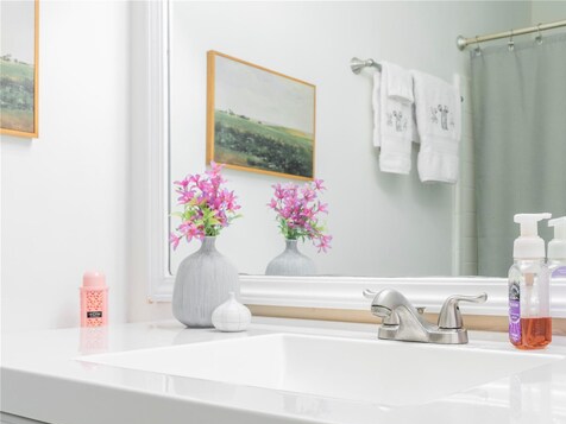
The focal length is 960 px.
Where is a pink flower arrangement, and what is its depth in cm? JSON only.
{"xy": [203, 206], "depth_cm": 169.9}
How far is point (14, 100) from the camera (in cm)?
166.4
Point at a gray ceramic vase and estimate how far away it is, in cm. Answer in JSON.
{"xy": [202, 285], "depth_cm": 166.5}
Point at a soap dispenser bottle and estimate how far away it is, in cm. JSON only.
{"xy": [529, 288], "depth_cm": 134.4}
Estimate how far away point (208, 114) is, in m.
1.862
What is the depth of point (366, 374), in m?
1.431
